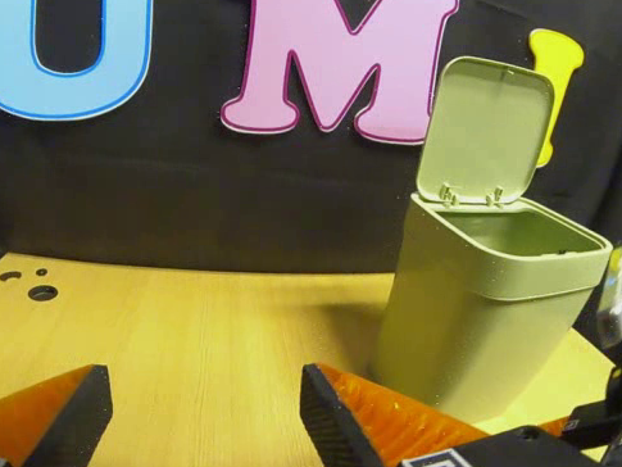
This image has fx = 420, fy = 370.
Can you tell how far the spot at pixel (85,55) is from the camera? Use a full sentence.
The camera sees the spot at pixel (85,55) at a depth of 42.6 centimeters.
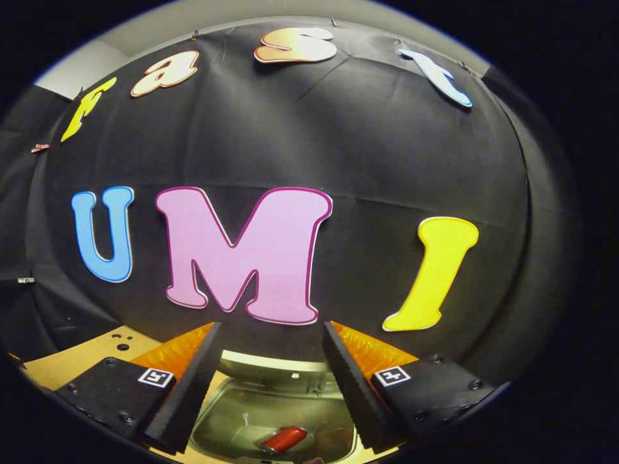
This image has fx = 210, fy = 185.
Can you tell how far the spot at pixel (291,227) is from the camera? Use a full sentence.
The camera sees the spot at pixel (291,227) at a depth of 33.4 centimeters.
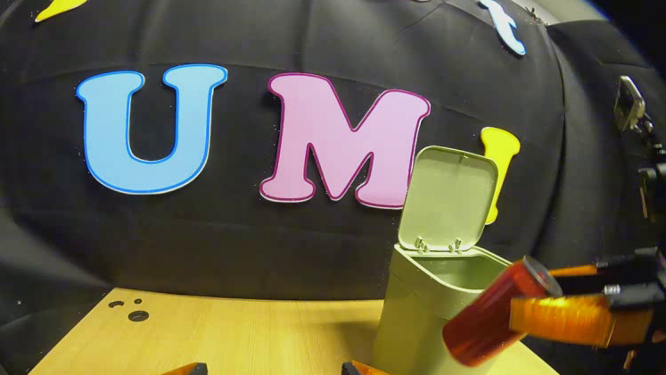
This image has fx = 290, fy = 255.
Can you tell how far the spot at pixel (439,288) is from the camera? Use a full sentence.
The camera sees the spot at pixel (439,288) at a depth of 31.7 centimeters.
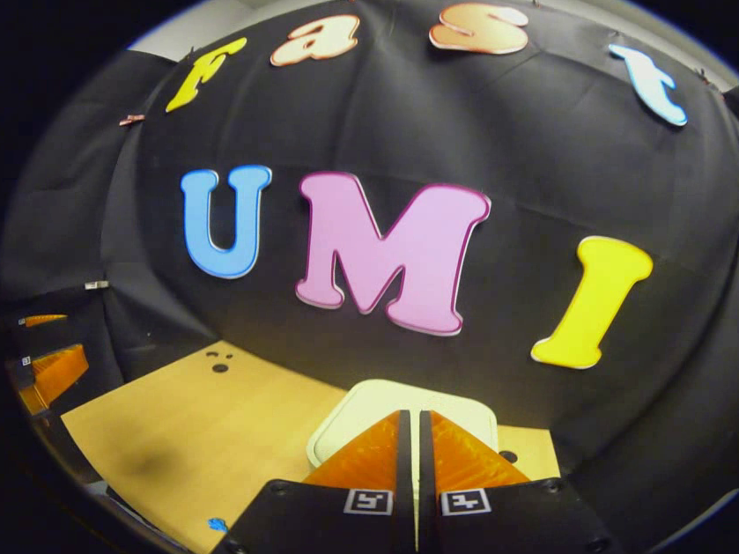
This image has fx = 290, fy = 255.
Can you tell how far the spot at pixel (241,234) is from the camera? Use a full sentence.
The camera sees the spot at pixel (241,234) at a depth of 58.5 centimeters.
